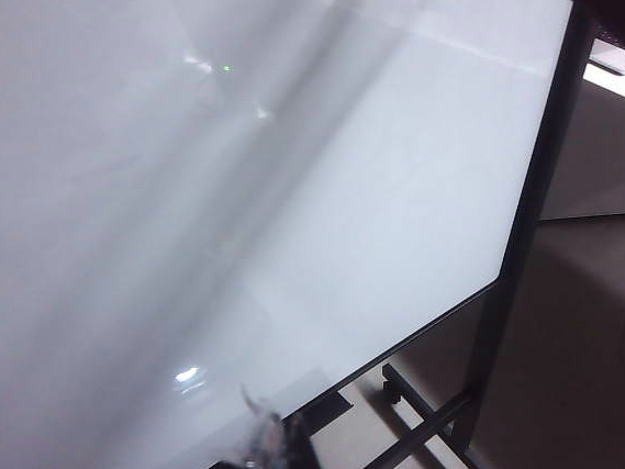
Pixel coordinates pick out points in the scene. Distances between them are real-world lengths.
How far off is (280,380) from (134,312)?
222 millimetres

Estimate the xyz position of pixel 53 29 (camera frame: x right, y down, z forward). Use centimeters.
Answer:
(-13.1, -10.4, 25.8)

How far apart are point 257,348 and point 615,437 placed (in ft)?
3.83

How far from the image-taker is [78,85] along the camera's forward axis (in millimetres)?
280

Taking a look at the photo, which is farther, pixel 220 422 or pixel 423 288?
pixel 423 288

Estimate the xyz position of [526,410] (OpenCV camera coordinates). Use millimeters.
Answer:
(569, 467, 1311)

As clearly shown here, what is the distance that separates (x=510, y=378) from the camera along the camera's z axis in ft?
4.54

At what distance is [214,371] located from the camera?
483 millimetres

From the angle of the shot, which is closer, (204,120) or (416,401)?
(204,120)

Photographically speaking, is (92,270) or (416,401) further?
(416,401)

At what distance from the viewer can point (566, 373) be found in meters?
1.38

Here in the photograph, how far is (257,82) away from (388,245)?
0.845 ft

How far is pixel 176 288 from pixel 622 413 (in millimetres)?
1342

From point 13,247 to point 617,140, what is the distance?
1799 millimetres

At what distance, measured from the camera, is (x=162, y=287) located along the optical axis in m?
0.39

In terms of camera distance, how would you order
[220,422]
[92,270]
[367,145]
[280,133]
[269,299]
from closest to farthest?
1. [92,270]
2. [280,133]
3. [367,145]
4. [269,299]
5. [220,422]

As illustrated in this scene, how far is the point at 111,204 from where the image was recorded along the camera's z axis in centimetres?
32.9

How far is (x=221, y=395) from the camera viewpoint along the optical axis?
20.07 inches

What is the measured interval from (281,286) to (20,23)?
0.29 meters

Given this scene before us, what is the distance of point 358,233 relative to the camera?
1.630 ft

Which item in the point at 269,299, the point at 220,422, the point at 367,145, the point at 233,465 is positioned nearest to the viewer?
the point at 367,145

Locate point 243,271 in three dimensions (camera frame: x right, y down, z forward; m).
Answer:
(-0.060, 0.032, 0.432)

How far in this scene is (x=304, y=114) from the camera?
14.92 inches
